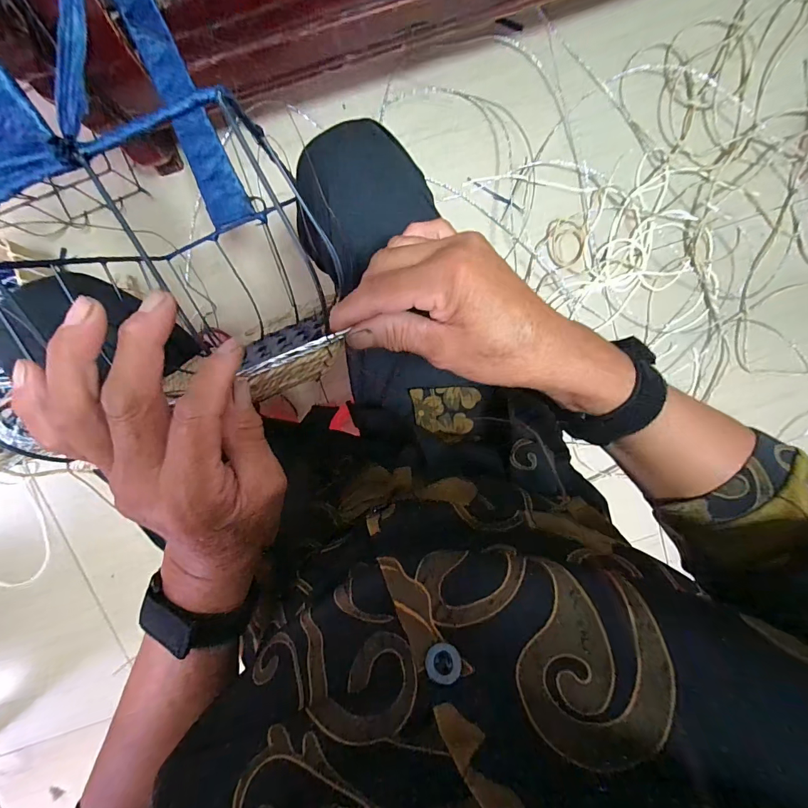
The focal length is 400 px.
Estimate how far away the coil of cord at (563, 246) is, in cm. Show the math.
Edges: (563, 219), (563, 268)
Physical size ≈ 9.5 cm
Size in pixels = 268 - 219 = 49 px
Distance from the camera = focal length * physical size / size in pixels = 400 * 9.5 / 49 = 77.6 cm
